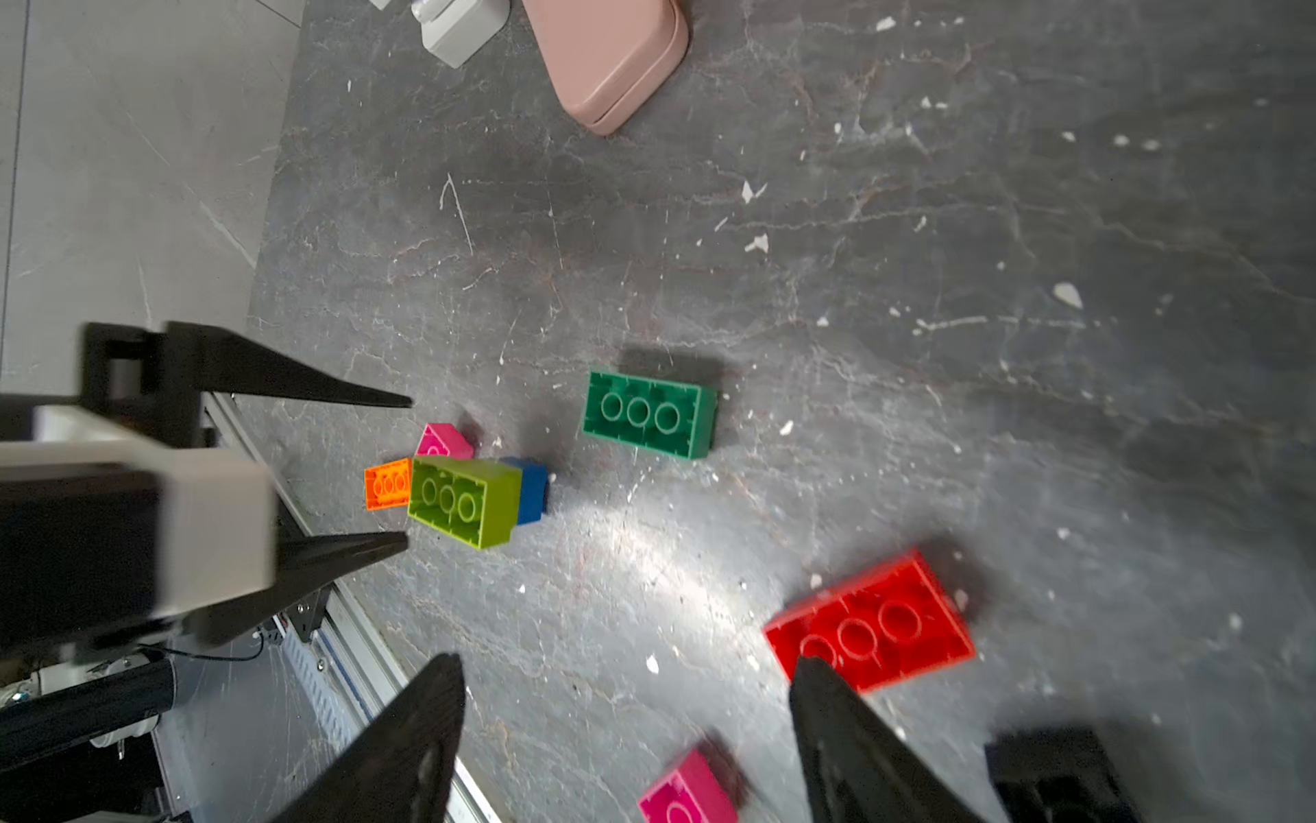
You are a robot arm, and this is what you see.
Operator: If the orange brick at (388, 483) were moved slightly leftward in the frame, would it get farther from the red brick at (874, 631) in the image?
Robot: yes
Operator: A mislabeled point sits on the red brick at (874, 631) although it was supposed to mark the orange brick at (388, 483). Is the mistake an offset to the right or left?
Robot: right
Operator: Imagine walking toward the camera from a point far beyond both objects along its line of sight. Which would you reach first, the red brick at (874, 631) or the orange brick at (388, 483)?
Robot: the orange brick
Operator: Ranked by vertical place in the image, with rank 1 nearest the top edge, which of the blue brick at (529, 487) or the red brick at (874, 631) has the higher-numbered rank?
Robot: the red brick
